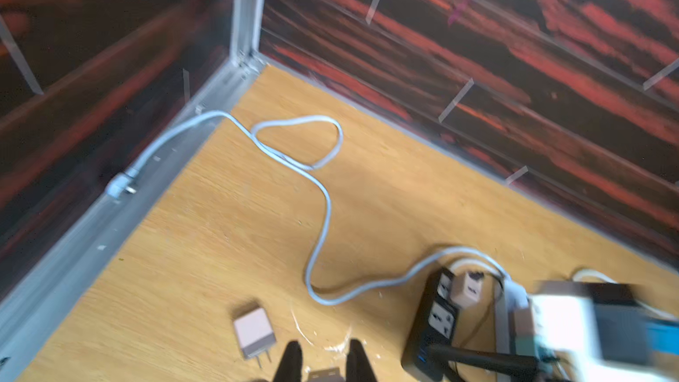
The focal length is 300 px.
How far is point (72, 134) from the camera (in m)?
0.36
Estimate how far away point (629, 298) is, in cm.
15.3
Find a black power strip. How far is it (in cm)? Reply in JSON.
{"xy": [435, 321], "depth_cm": 42.2}
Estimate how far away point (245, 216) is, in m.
0.46
